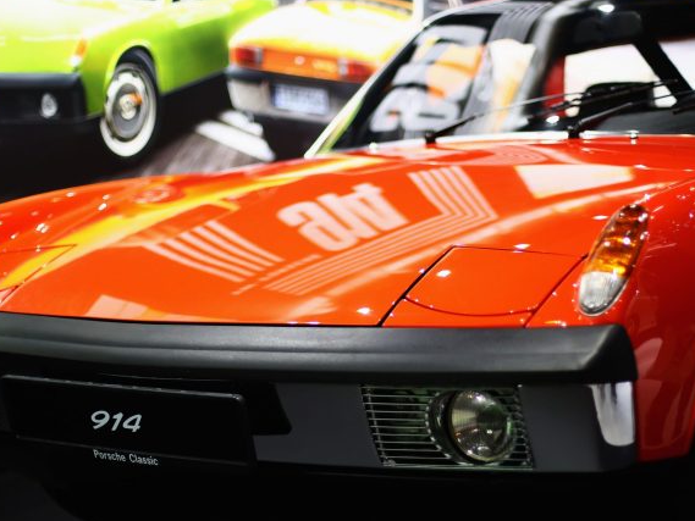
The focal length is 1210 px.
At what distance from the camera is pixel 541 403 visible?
1.82 meters

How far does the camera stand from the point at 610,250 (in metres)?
1.91

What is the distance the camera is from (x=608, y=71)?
3.58 m

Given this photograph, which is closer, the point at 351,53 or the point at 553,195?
the point at 553,195

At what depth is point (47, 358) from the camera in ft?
6.94

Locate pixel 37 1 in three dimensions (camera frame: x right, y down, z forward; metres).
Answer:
(-1.07, -0.90, 4.21)

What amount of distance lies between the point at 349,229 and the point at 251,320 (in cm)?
30

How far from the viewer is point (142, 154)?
466cm

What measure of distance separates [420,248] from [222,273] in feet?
1.15

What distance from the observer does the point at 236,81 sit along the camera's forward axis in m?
5.02

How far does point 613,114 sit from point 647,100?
3.8 inches

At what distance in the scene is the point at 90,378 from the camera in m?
2.10

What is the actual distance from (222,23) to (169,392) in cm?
316

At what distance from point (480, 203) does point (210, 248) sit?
1.65ft

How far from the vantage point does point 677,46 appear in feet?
11.5

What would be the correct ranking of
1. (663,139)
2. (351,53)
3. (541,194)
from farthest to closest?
(351,53) > (663,139) > (541,194)

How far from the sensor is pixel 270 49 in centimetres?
507

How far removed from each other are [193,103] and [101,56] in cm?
52

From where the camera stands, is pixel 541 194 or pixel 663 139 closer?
pixel 541 194

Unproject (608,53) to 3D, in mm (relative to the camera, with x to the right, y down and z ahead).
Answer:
(777, -617, 3595)

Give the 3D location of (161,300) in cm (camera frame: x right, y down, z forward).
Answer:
(-32, 7, 209)

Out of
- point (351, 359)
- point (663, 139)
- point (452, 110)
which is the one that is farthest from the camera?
point (452, 110)

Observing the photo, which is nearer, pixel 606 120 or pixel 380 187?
pixel 380 187
